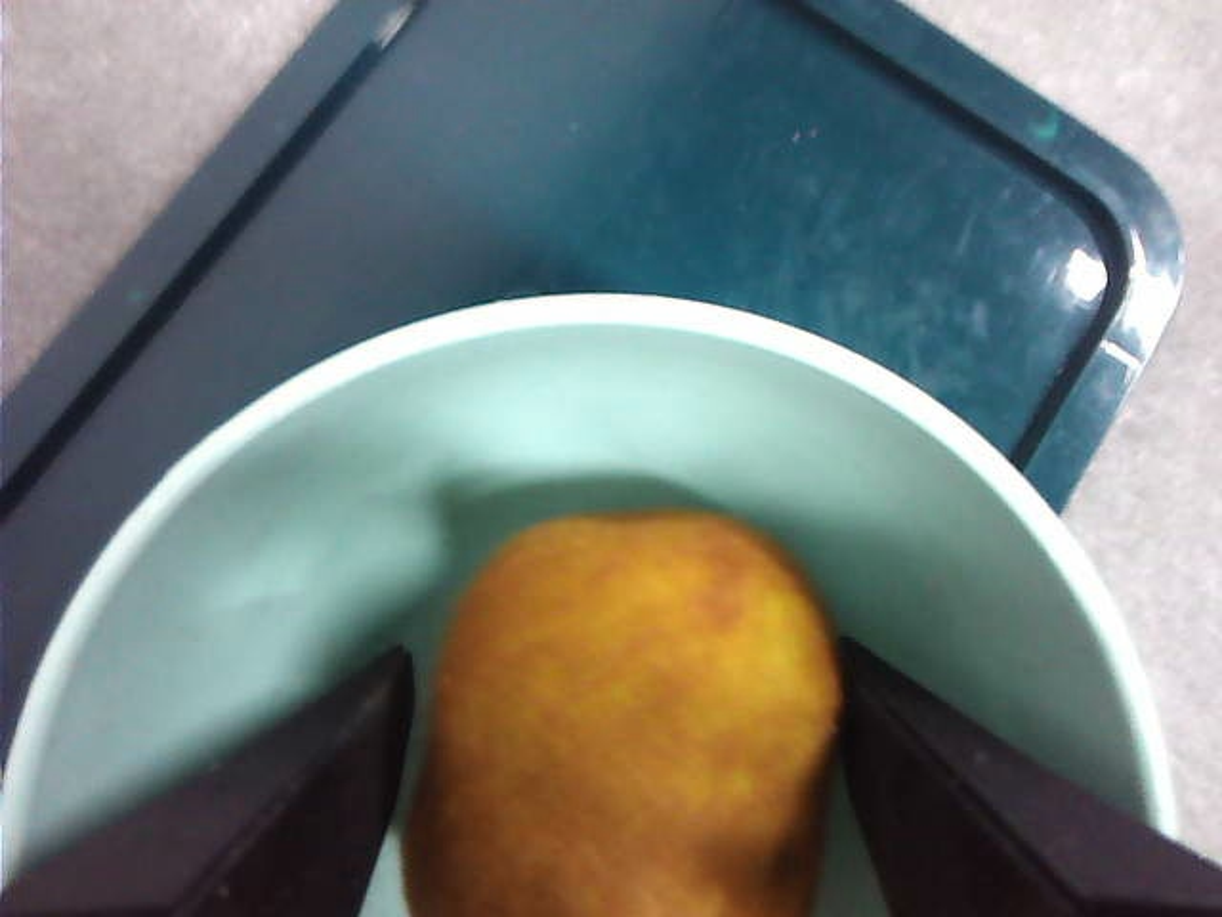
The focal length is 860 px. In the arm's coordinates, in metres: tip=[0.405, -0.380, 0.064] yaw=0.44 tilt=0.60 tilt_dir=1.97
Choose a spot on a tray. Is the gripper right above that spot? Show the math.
Tray: pixel (764, 172)
Going straight down, the gripper lands at: (632, 667)
Offset right in the image ≈ 0.028 m
Offset up in the image ≈ 0.094 m
Image right, in the arm's axes = (cos(yaw), sin(yaw)) = (cos(0.44), sin(0.44)) = (0.905, 0.426)
Image up, in the arm's axes = (-sin(yaw), cos(yaw)) = (-0.426, 0.905)
Move = offset right · image right + offset up · image up = 0.028 · (0.905, 0.426) + 0.094 · (-0.426, 0.905) = (-0.015, 0.097) m
Target = tip + move = (0.405, -0.380) + (-0.015, 0.097) = (0.390, -0.283) m
Length of the move = √((-0.015)² + 0.097²) = 0.098 m
Lined up (within 0.02 m)? 0.098 ≥ 0.02, so no
